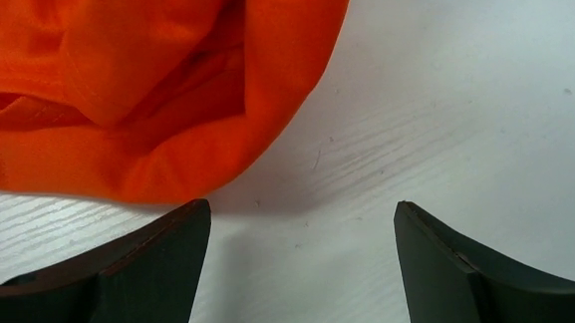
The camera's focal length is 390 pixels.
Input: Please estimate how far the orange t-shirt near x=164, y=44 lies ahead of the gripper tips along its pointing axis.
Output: around 2.9 centimetres
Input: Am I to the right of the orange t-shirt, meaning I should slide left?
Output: yes
